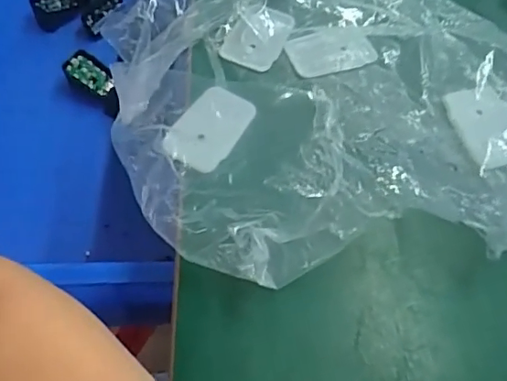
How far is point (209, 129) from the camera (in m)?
0.363
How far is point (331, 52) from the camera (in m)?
0.407
